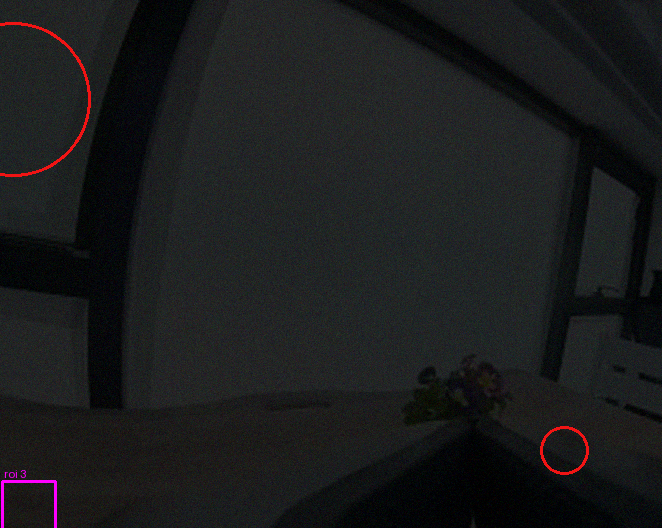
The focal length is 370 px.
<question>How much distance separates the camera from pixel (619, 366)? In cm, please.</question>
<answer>It's about 103.0 cm away.</answer>
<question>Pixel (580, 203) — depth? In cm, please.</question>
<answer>Somewhere near 139.1 cm.</answer>
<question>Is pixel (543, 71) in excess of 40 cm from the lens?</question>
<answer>yep</answer>
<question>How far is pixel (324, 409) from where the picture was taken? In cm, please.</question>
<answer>Estimated at 67.5 cm.</answer>
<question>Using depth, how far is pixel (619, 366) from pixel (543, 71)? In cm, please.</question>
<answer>Looks like 114.3 cm.</answer>
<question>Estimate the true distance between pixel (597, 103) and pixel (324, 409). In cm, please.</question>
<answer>Just about 146.4 cm.</answer>
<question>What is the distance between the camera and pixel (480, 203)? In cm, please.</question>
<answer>The depth is 125.6 cm.</answer>
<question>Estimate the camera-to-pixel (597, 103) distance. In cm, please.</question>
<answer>The camera is 111.8 cm from pixel (597, 103).</answer>
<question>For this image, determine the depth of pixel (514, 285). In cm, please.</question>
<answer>About 138.7 cm from the camera.</answer>
